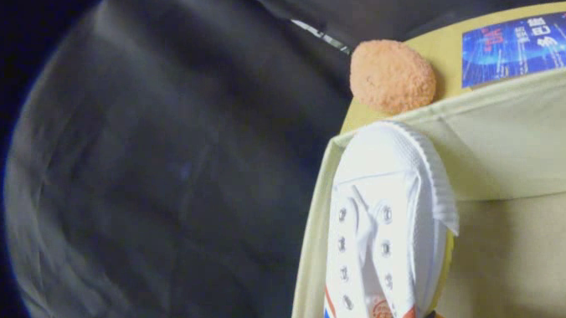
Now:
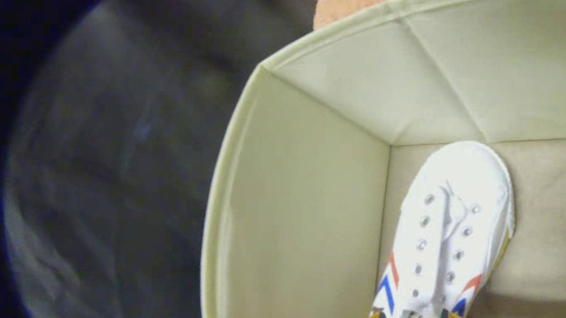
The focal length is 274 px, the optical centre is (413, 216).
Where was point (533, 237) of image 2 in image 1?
[553, 272]
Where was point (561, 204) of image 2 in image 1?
out of view
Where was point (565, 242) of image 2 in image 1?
out of view
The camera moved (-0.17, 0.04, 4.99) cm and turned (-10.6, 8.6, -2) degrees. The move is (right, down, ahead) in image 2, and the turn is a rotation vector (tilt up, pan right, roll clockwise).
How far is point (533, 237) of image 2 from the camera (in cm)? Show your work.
In image 1: (553, 272)
Lens distortion: too large to triangulate
Depth by eye ≈ 19.7 cm
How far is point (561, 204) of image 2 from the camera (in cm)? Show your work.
In image 1: out of view, so can't triangulate
Depth by eye ≈ 18.8 cm
